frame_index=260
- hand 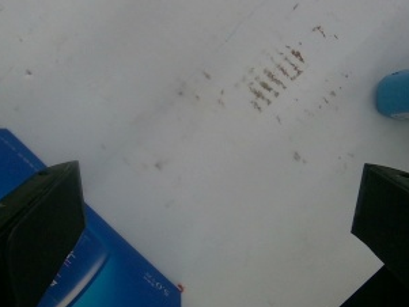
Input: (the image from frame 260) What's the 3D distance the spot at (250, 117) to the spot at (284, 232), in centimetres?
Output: The spot at (250, 117) and the spot at (284, 232) are 13 cm apart.
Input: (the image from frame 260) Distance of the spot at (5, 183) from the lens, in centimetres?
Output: The z-distance from the camera to the spot at (5, 183) is 21 cm.
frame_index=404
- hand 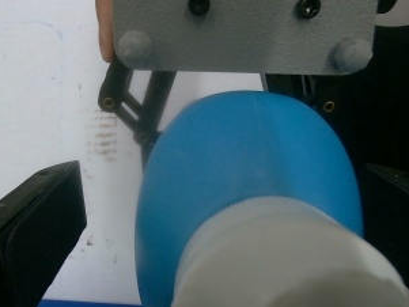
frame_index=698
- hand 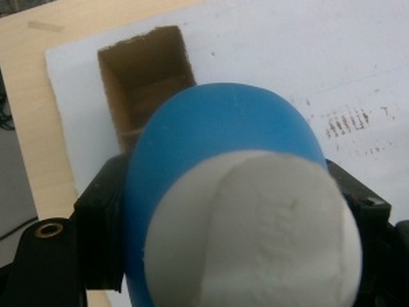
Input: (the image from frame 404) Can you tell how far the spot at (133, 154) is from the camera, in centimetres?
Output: The depth of the spot at (133, 154) is 39 cm.
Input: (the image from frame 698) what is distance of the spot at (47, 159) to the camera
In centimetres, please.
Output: The estimated depth of the spot at (47, 159) from the camera is 48 cm.
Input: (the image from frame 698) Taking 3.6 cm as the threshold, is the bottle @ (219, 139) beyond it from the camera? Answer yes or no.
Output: yes
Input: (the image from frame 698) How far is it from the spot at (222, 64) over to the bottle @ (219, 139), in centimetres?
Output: A string stretched from the spot at (222, 64) to the bottle @ (219, 139) would measure 44 cm.
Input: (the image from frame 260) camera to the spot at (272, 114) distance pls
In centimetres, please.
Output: The camera depth at the spot at (272, 114) is 31 cm.
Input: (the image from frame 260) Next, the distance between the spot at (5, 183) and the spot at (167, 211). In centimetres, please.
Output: The 3D distance between the spot at (5, 183) and the spot at (167, 211) comes to 15 cm.
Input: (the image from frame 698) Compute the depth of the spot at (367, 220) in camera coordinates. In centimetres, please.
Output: The camera is separated from the spot at (367, 220) by 7 cm.
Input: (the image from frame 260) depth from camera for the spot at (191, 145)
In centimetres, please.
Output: Looking through the camera, the spot at (191, 145) is about 30 cm away.
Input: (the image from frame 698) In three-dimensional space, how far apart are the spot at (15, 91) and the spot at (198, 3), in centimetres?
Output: Taking depth into account, the spot at (15, 91) and the spot at (198, 3) are 35 cm apart.
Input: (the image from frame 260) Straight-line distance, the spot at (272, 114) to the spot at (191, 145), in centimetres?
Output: The Euclidean distance from the spot at (272, 114) to the spot at (191, 145) measures 9 cm.
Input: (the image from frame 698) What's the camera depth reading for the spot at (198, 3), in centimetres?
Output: The spot at (198, 3) lies at roughly 49 cm from the camera.
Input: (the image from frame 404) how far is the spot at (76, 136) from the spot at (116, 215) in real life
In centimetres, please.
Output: The distance separating the spot at (116, 215) and the spot at (76, 136) is roughly 12 cm.
